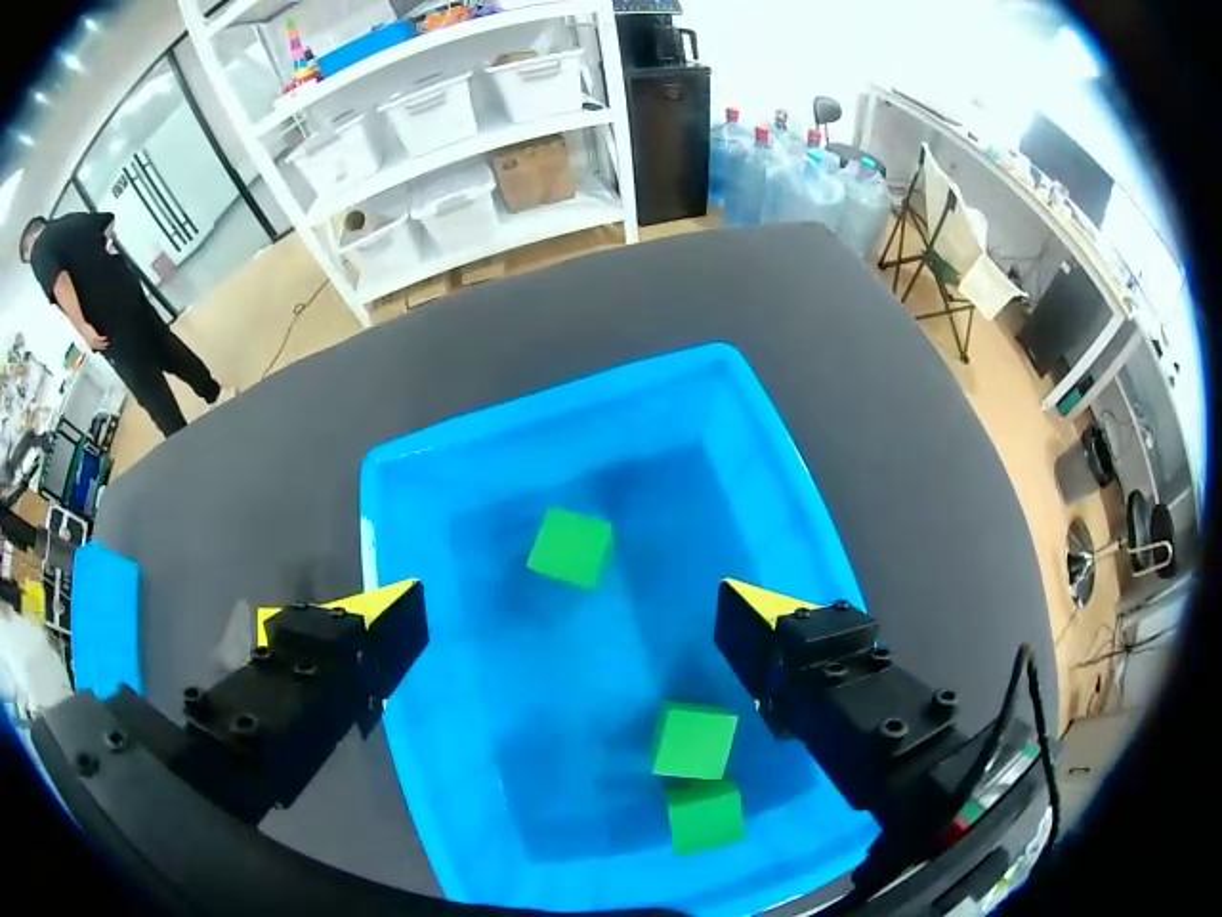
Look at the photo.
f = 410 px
The width across the green cube at x=569, y=549 works out to 31 mm.
Seen from the camera, the green cube at x=569, y=549 lies at a depth of 166 mm.
